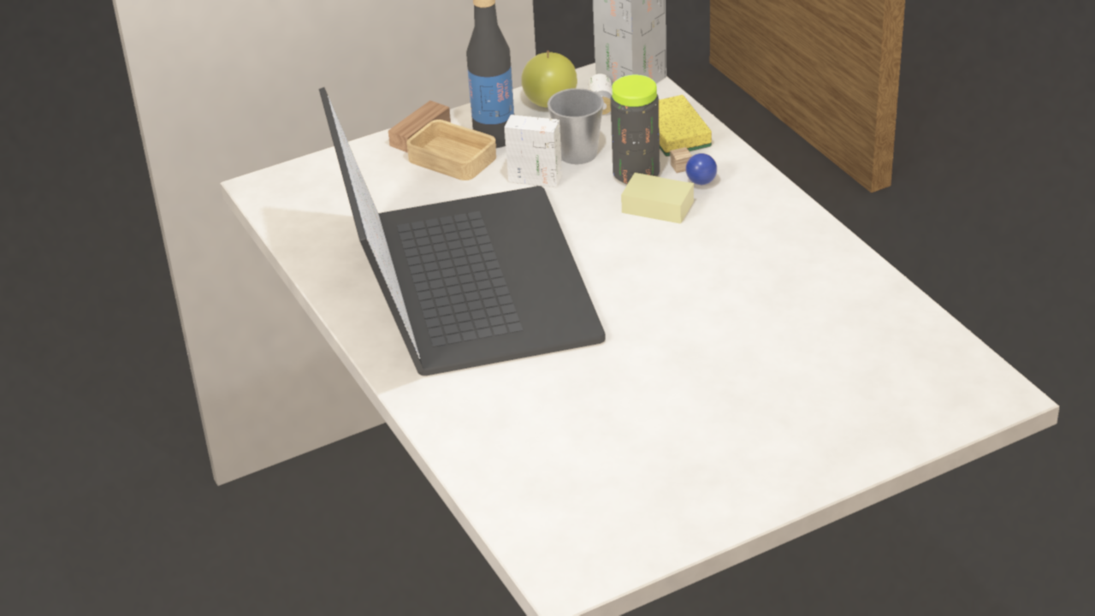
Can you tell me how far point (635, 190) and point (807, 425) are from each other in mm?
479

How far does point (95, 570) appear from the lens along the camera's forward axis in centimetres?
322.0

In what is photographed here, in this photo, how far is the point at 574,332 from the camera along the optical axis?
227.8 cm

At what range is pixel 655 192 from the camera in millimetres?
2475

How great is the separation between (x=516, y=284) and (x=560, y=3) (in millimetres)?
2468

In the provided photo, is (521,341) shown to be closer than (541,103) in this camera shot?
Yes

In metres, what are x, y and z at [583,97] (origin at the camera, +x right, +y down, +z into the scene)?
(0.049, -0.290, 2.590)

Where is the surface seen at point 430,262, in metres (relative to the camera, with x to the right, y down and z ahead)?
(-0.149, -0.058, 2.405)

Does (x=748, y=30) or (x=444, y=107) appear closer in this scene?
(x=444, y=107)

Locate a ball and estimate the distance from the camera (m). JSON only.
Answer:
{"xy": [701, 168], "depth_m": 2.505}

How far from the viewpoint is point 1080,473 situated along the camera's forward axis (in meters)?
3.293

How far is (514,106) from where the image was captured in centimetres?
271.5

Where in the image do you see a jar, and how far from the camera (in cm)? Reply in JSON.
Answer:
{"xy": [635, 127], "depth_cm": 247.7}

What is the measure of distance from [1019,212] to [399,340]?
78.91 inches

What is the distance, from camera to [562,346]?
2.264m

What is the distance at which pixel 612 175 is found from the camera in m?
2.562

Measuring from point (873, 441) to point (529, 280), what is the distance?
0.497m

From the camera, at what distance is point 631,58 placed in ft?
8.769

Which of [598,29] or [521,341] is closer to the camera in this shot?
[521,341]
